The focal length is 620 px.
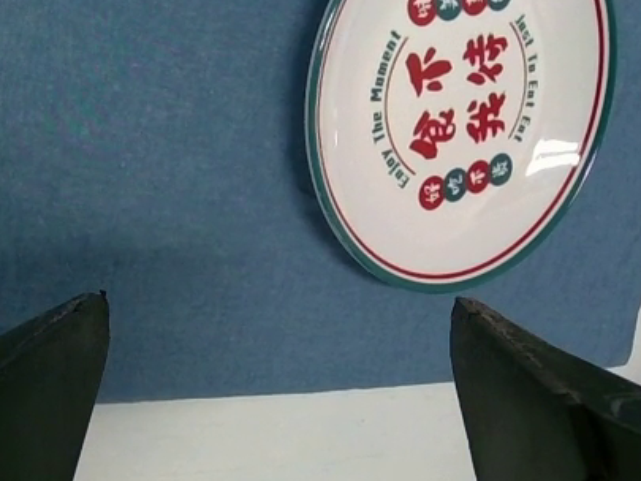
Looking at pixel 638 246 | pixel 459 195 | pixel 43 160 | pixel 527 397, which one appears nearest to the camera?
pixel 527 397

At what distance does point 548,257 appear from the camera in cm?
40.6

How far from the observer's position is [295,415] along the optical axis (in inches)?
13.22

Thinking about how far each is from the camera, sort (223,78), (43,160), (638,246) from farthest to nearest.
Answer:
(638,246) > (223,78) > (43,160)

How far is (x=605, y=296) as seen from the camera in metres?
0.45

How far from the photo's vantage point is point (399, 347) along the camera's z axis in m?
0.36

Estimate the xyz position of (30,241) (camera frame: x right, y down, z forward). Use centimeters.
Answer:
(-11.2, 0.0, 23.6)

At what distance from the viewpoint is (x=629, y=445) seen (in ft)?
0.23

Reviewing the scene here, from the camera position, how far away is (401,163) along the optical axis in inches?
12.45

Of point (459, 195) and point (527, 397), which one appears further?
point (459, 195)

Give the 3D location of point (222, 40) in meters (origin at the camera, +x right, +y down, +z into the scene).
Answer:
(-0.040, -0.081, 0.251)

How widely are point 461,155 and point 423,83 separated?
49 mm

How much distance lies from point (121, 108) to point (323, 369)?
0.17 metres

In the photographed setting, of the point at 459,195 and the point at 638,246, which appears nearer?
the point at 459,195

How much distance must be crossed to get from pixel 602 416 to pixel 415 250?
253mm

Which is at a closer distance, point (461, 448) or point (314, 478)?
point (314, 478)

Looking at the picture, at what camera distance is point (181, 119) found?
0.25 metres

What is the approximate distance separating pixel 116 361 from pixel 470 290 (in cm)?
20.9

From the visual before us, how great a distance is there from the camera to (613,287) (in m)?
0.45

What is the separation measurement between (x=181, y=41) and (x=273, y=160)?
65 millimetres

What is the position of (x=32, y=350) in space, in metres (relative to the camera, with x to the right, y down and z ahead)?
(-0.051, 0.019, 0.108)

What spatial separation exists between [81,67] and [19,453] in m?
0.16

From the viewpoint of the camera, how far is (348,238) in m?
0.29
